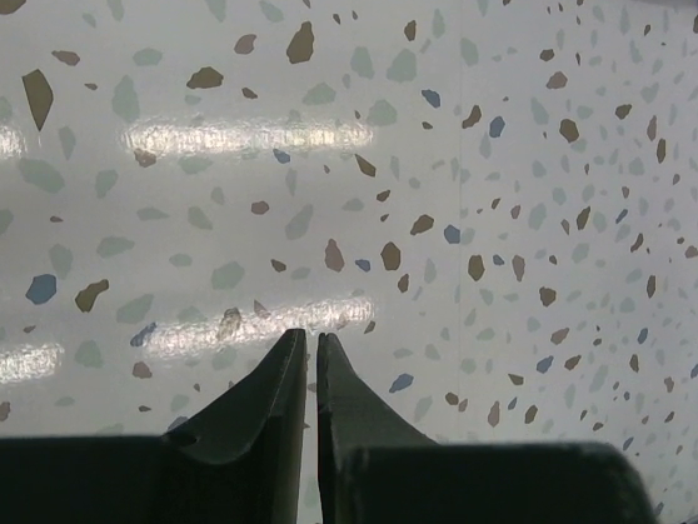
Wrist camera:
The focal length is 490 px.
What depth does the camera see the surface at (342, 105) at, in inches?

Somewhere near 11.3 inches.

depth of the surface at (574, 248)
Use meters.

Its depth is about 0.390 meters.

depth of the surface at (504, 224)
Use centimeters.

35.5 centimeters.

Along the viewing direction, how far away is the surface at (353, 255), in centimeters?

About 30.5 centimeters from the camera.

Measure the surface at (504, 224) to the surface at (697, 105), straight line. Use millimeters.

Estimated: 236 millimeters.

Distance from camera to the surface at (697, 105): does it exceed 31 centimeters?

yes

